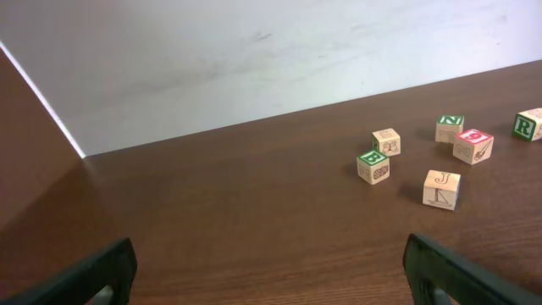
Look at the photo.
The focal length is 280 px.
Moving straight along its axis, the tool tip reaches the level of the red-faced cube at (x=472, y=145) after 0.236 m.
